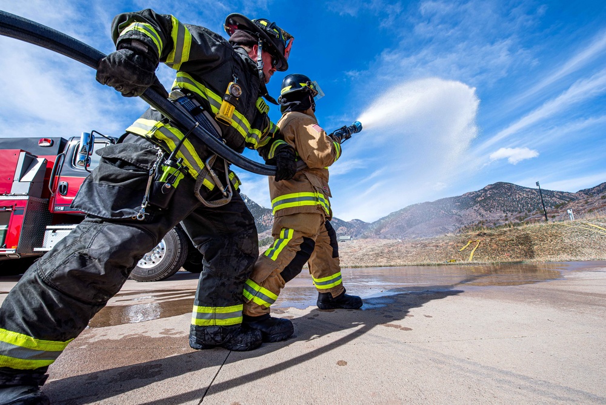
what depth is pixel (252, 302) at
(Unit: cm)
Its depth is about 159.8 cm.

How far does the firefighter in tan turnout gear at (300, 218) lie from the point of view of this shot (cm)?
Maybe 183.6 cm.

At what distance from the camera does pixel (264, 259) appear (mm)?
It's 1704 mm away.

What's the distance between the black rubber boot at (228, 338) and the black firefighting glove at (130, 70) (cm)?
About 111.9 cm apart.

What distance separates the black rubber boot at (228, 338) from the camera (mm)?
It's 1447 mm away.

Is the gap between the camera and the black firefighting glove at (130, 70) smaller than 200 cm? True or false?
true

